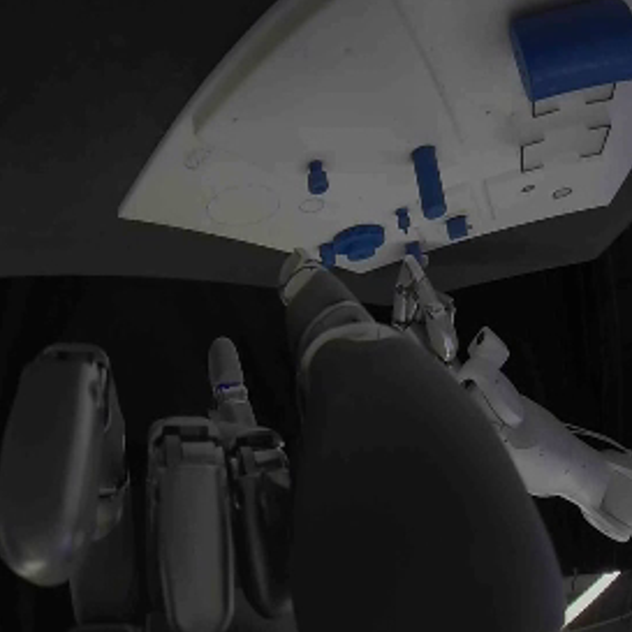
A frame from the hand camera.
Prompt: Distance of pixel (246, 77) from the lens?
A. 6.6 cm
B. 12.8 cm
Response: B

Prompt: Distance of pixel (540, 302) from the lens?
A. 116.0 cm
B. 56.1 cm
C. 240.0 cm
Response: A

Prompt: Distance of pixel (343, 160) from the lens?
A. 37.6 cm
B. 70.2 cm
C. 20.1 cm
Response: C

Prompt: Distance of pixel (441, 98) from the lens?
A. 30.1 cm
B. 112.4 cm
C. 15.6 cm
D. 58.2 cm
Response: C

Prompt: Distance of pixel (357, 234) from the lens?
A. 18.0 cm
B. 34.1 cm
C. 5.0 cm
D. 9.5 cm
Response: B

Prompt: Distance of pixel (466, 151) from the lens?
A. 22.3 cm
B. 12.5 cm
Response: A

